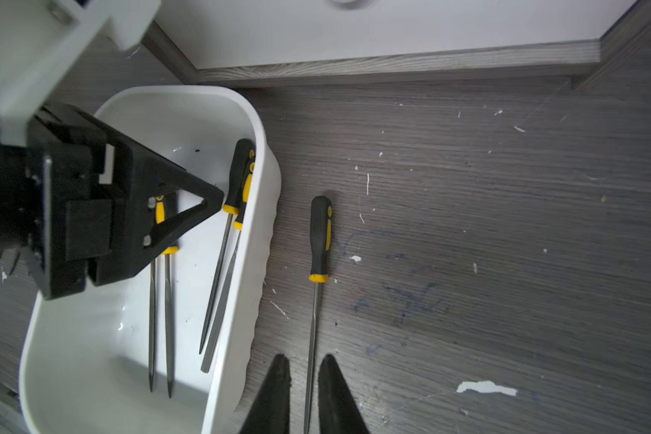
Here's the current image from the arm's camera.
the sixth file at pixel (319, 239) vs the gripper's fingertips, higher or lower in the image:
Higher.
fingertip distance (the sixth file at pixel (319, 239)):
3.8in.
